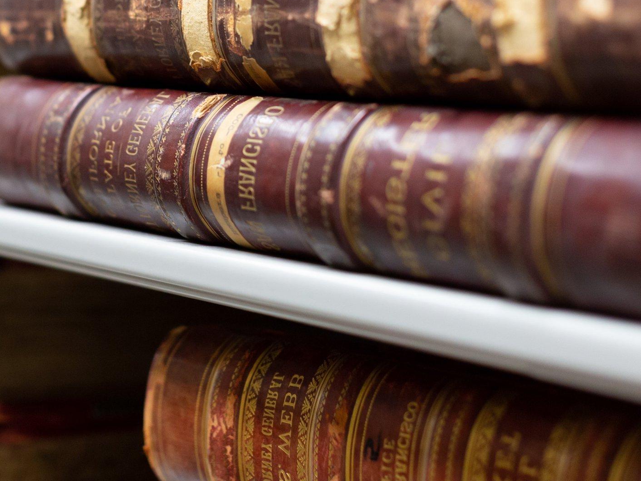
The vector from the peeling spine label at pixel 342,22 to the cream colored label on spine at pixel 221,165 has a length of 10.0 cm.
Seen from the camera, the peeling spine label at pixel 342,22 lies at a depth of 90.0 cm.
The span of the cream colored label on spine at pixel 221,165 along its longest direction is 6.2 cm.
